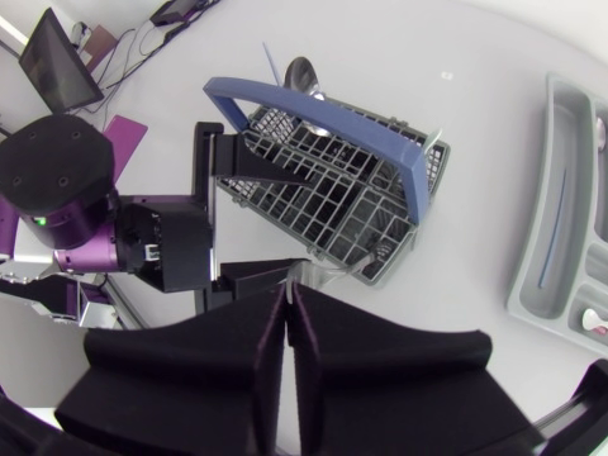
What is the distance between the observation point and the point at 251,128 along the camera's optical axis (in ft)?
1.015

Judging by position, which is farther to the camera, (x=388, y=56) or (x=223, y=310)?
(x=388, y=56)

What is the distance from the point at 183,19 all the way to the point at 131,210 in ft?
3.268

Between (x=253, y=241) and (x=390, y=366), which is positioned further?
(x=253, y=241)

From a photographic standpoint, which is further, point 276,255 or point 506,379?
point 276,255

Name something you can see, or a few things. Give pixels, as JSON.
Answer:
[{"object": "organizer", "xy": [590, 228]}]

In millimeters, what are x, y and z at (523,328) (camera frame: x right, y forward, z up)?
(268, 260, -126)

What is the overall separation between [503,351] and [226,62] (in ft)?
2.460

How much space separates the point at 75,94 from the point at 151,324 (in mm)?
865

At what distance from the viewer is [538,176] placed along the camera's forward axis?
296 millimetres

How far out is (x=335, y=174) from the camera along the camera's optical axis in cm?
26.2

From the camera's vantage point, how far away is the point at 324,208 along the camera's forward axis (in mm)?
260

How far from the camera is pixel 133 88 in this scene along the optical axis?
0.722m

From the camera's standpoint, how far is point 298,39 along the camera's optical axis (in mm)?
520

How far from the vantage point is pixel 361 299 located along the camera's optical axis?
34.2 centimetres

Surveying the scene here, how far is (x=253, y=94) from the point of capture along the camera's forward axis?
19.8 cm

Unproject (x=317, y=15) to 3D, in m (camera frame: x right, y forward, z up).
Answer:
(0.036, 0.530, 0.484)

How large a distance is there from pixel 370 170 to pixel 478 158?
8.01 inches
